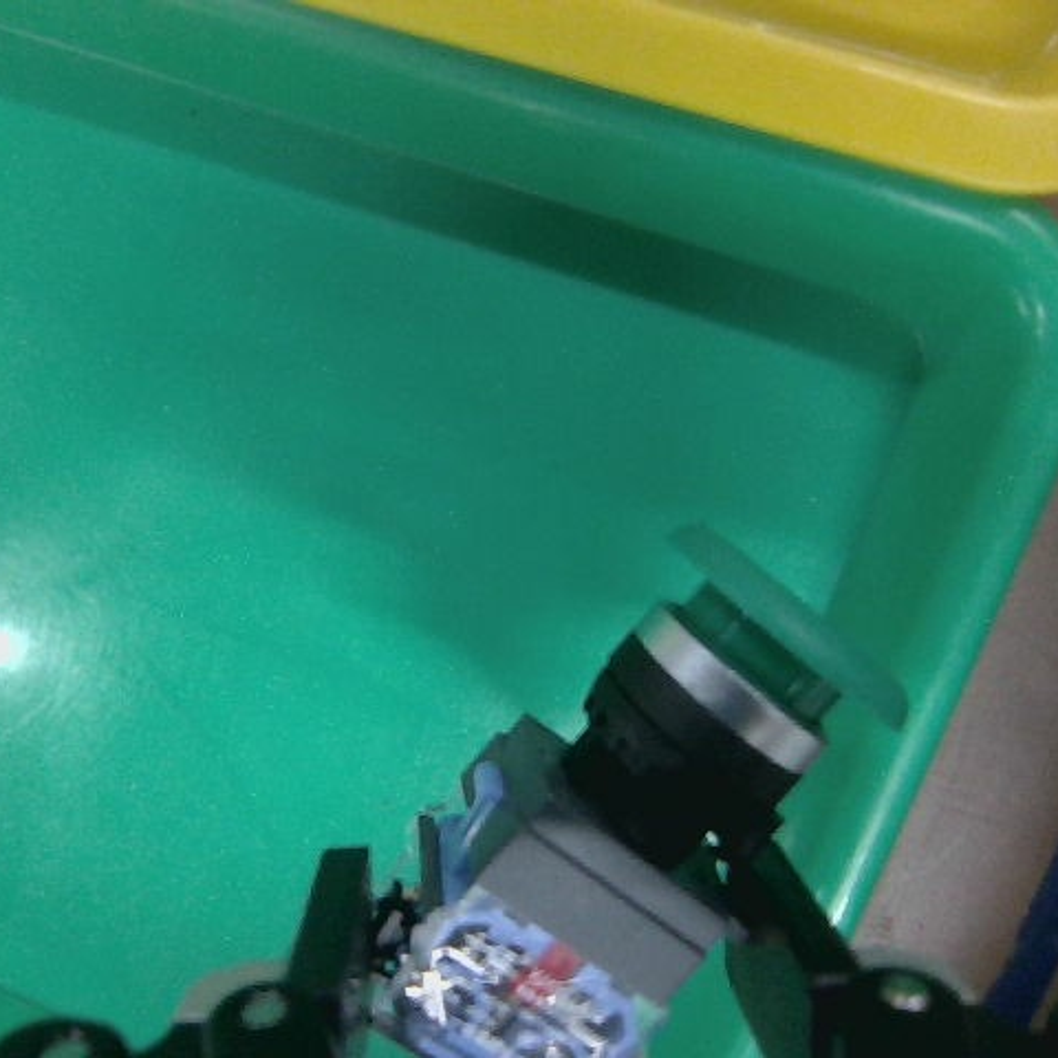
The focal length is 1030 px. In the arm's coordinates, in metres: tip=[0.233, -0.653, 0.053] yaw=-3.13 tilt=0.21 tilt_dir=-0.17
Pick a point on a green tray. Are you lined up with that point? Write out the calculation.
Green tray: pixel (258, 375)
Where the gripper would land: (581, 786)
Error right in the picture ≈ -0.065 m
Error up in the picture ≈ 0.087 m
Picture right, in the arm's axes = (cos(yaw), sin(yaw)) = (cos(-3.13), sin(-3.13)) = (-1.000, -0.012)
Picture up, in the arm's axes = (-sin(yaw), cos(yaw)) = (0.012, -1.000)
Move = error right × picture right + error up × picture up = -0.065 × (-1.000, -0.012) + 0.087 × (0.012, -1.000) = (0.066, -0.086) m
Goal = tip + move = (0.233, -0.653) + (0.066, -0.086) = (0.299, -0.739) m
Length of the move = √(0.066² + (-0.086)²) = 0.108 m
Lined up (within 0.02 m)? 0.108 ≥ 0.02, so no
